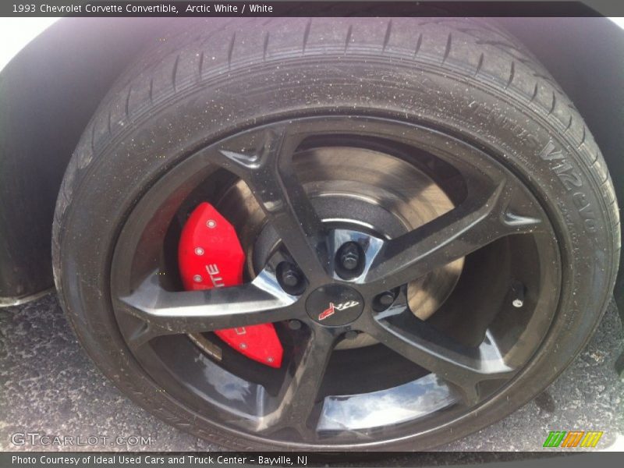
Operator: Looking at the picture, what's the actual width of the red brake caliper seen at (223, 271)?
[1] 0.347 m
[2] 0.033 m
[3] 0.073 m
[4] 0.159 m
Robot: 3
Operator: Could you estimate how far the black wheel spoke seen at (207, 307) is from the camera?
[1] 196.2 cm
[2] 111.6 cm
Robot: 2
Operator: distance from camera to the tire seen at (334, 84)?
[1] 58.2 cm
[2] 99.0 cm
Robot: 2
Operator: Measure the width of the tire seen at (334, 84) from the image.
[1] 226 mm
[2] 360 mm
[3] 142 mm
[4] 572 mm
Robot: 4
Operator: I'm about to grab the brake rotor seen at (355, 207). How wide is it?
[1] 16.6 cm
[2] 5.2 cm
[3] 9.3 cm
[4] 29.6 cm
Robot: 4
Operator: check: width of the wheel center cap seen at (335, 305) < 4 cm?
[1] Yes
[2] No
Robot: 2
